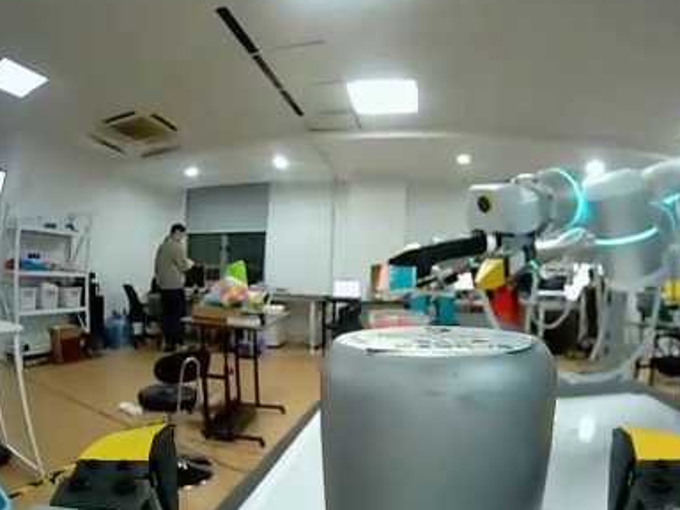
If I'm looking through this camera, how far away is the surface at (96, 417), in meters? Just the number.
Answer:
2.035
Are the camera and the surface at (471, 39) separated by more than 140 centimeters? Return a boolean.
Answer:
True
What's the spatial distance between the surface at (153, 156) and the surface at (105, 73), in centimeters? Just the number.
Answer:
204.1
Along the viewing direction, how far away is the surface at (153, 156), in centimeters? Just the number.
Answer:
437.2
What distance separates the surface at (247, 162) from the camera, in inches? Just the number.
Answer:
182.8
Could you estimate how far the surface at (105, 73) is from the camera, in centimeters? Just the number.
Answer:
239.8
